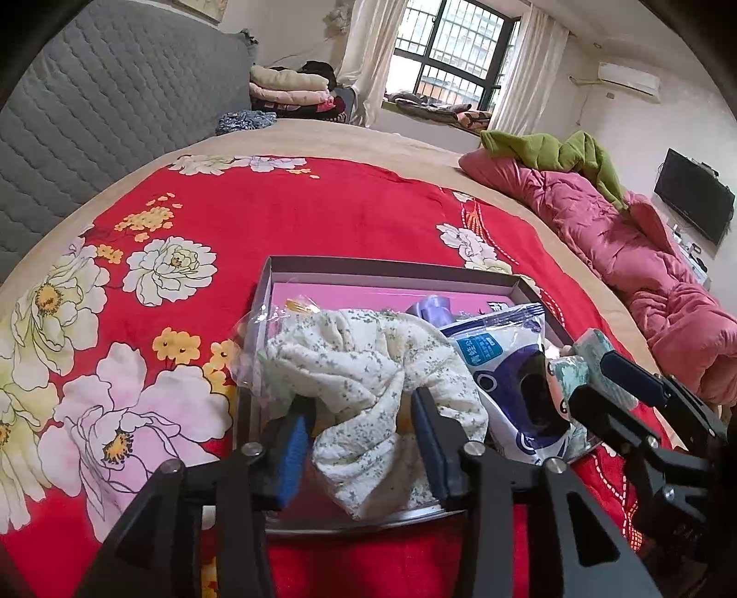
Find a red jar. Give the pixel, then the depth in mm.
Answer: no red jar in this image
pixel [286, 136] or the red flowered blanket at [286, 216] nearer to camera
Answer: the red flowered blanket at [286, 216]
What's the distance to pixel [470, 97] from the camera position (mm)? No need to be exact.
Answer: 2571 millimeters
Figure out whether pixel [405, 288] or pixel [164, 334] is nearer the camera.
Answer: pixel [164, 334]
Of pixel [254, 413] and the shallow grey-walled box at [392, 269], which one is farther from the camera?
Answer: the shallow grey-walled box at [392, 269]
